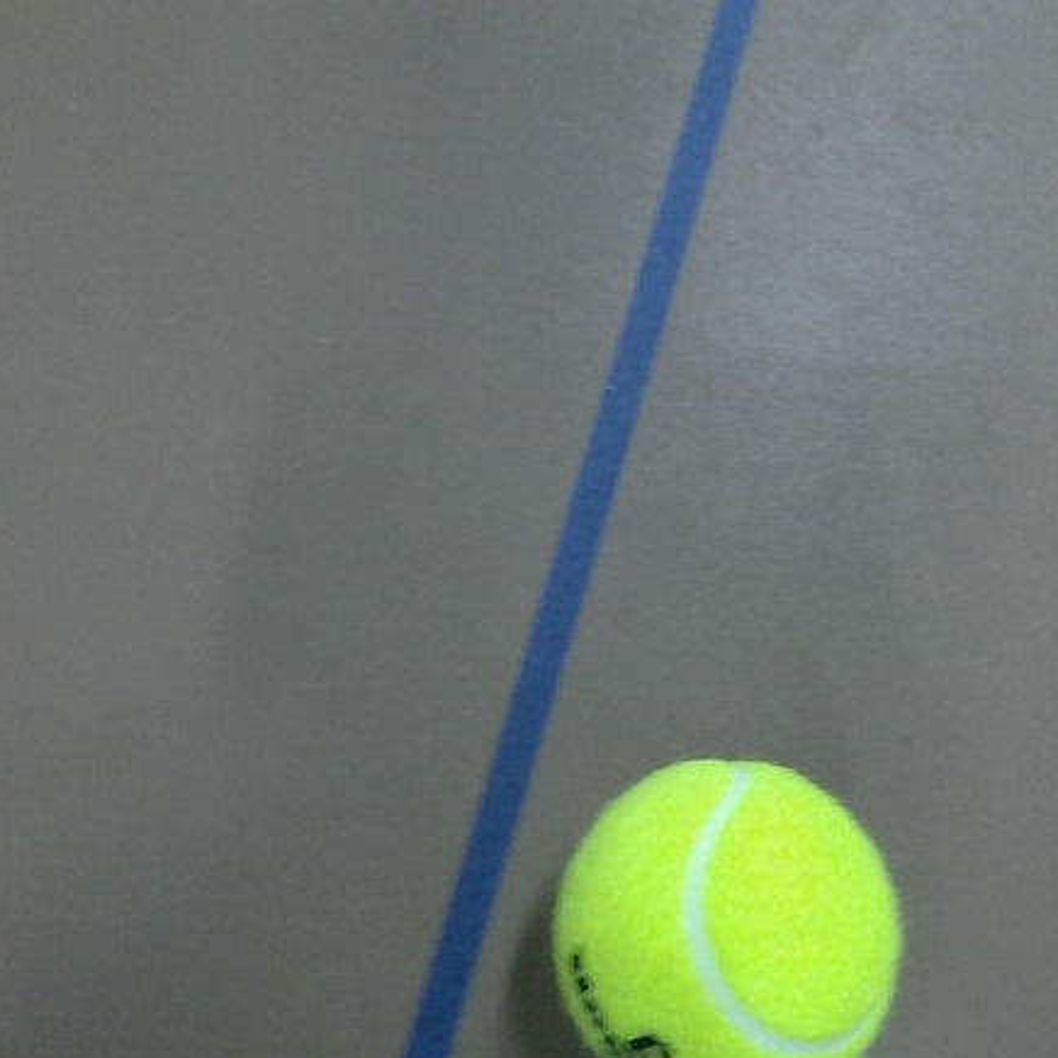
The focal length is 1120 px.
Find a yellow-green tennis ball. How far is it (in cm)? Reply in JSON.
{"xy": [726, 910], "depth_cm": 20.3}
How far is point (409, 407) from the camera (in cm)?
27.9
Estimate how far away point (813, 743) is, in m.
0.271
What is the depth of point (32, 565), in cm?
26.8
